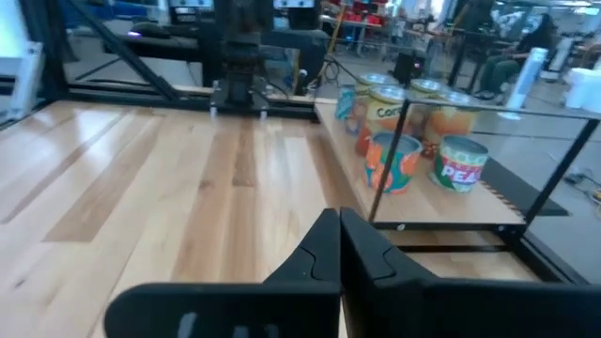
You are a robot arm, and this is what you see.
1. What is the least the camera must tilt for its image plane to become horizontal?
61 deg.
